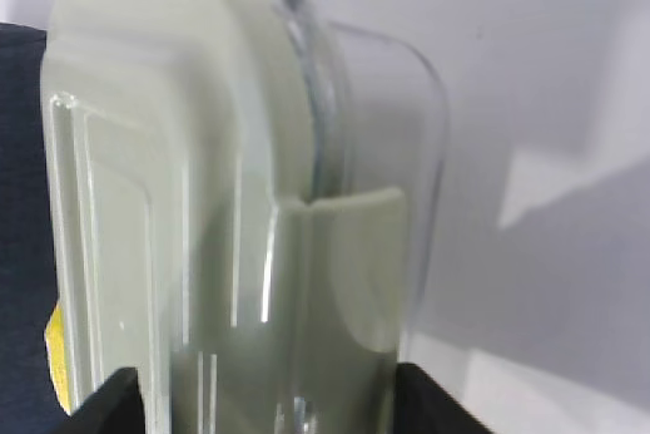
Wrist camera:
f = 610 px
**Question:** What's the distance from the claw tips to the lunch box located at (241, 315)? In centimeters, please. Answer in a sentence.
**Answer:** From the end effector fingertips to the lunch box located at (241, 315) it is 2.9 cm.

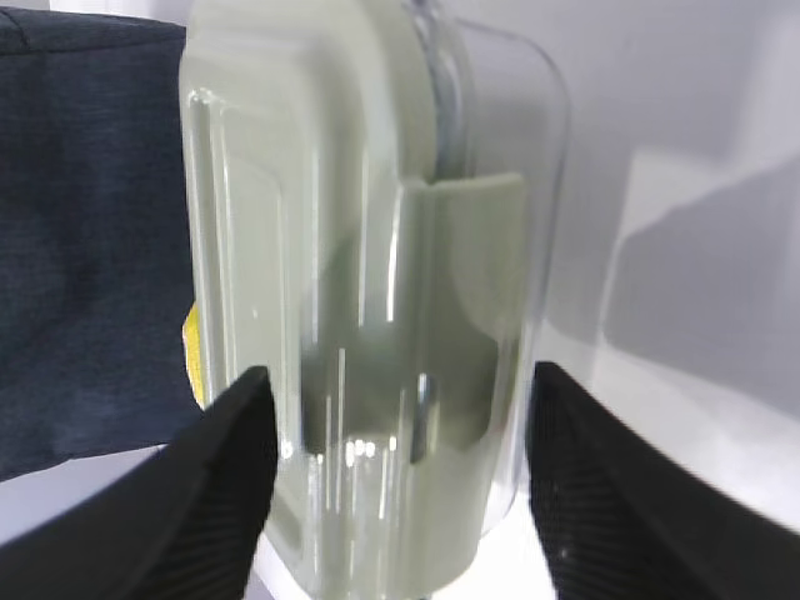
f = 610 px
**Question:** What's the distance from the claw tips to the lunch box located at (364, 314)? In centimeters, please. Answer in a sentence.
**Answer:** From the end effector fingertips to the lunch box located at (364, 314) it is 2.8 cm.

